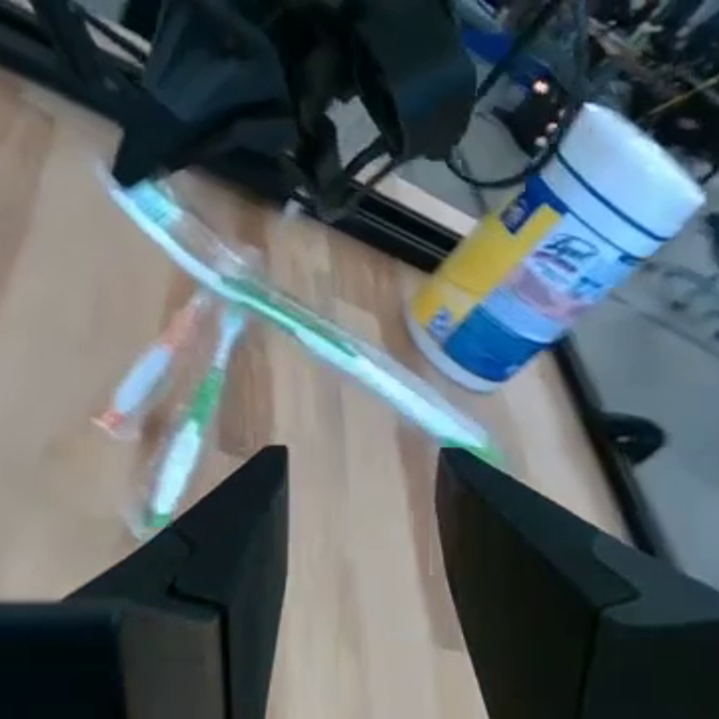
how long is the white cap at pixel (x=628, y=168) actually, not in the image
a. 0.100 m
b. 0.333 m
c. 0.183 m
a.
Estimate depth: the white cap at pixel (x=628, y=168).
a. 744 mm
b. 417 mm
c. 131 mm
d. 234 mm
b.
